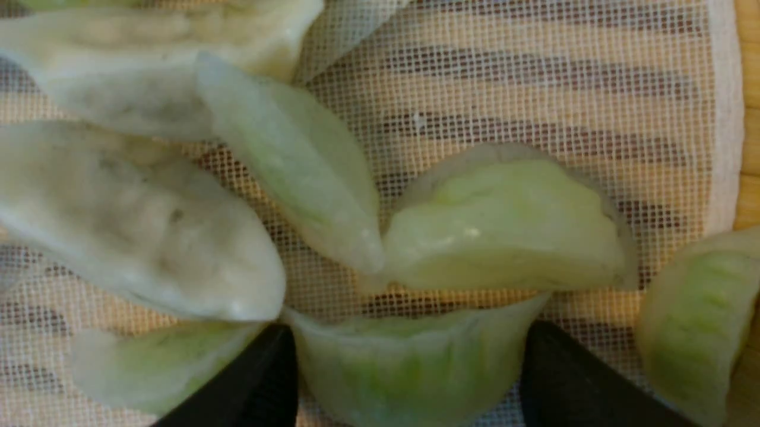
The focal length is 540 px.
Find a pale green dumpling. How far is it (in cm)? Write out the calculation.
Pixel: (399, 371)
Endpoints: (301, 372), (522, 358)
Size in the image = √((522 − 301)² + (372 − 358)²) = 221 px
Real size ≈ 4.5 cm
Depth = focal length × real size ÷ size in the image = 540 × 4.5 ÷ 221 = 11.0 cm
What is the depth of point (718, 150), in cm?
11.4
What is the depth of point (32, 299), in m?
0.117
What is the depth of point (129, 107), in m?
0.100
